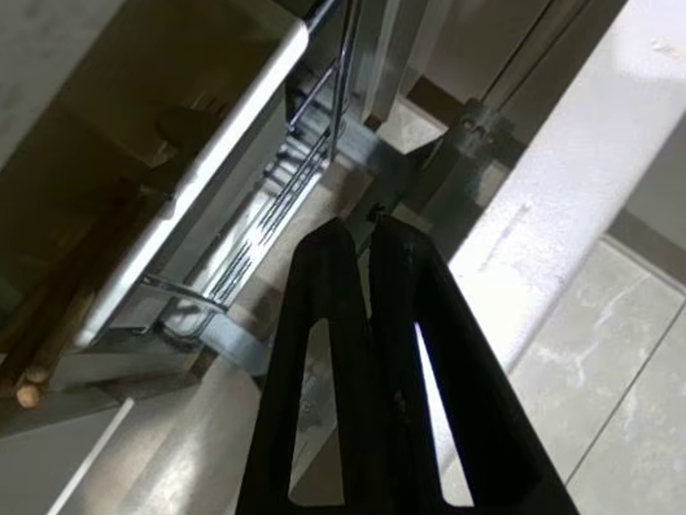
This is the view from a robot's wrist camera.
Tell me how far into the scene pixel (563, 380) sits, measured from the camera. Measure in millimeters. Looks like 926 millimeters.
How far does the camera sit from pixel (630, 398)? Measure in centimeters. Roughly 91.9 centimeters.
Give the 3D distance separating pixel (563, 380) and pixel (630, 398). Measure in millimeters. Approximately 73 millimeters.
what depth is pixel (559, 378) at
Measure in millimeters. 927 millimeters or so.
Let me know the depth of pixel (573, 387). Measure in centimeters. Somewhere near 92.6 centimeters.
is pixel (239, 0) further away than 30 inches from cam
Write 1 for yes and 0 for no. 0
